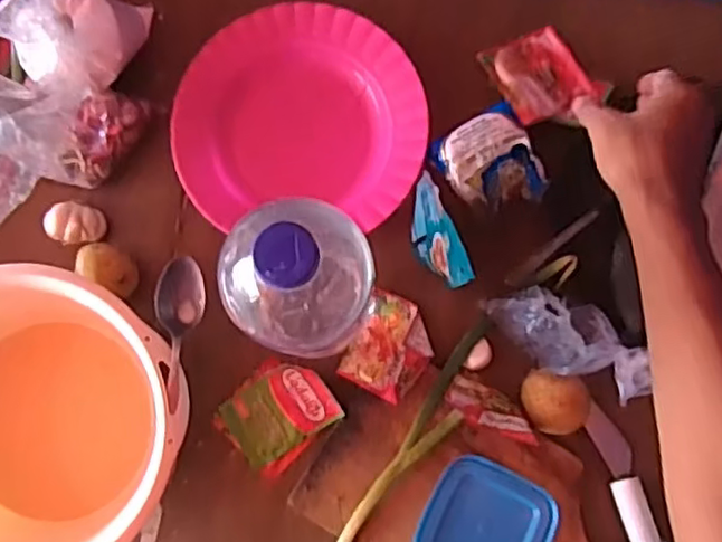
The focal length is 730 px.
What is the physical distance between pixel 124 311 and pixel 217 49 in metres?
0.26

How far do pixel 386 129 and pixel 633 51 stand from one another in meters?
0.23

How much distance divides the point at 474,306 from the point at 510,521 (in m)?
0.18

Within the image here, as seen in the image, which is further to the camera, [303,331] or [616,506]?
[616,506]

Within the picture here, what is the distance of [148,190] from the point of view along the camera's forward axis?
654 millimetres

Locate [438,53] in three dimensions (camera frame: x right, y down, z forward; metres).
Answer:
(0.064, -0.193, 0.679)

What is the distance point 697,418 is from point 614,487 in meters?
0.25

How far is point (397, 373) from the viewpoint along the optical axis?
626 mm

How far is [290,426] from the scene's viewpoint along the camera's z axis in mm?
631

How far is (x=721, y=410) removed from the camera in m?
0.40

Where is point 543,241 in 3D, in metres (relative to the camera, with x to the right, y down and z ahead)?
(0.150, -0.023, 0.644)

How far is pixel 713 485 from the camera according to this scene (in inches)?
14.85

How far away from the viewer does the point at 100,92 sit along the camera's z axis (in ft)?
2.02

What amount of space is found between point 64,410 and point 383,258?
0.32 m

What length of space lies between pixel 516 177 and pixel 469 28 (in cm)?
14.3

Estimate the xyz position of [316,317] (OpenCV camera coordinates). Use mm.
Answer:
(-26, 27, 400)

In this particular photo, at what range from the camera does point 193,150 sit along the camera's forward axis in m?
0.65

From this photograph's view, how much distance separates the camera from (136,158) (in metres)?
0.65

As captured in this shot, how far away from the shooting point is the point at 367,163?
0.66 meters
